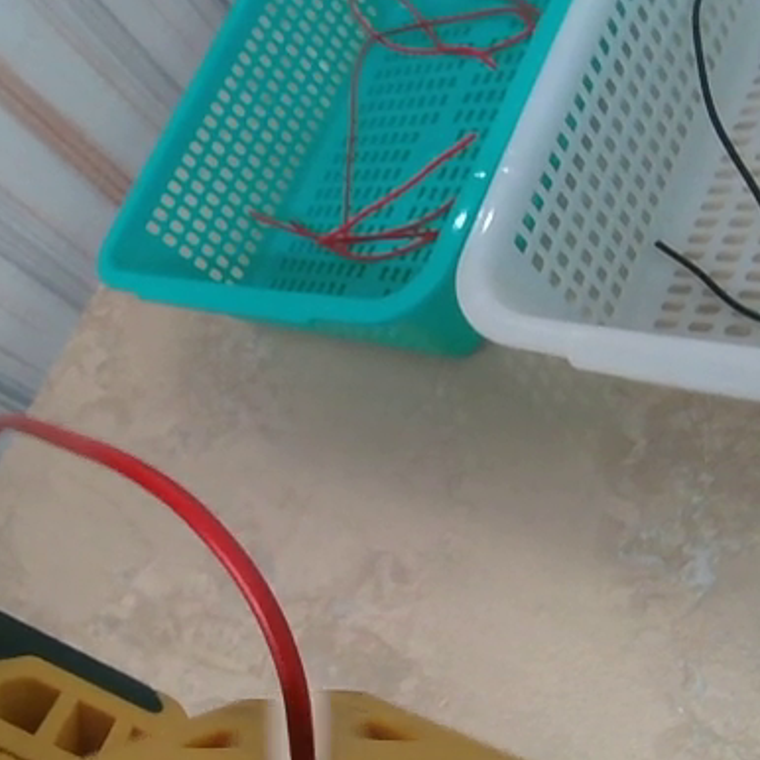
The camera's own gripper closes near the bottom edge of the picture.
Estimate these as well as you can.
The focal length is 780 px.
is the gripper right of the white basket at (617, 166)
no
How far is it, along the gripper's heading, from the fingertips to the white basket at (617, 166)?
around 31.7 centimetres
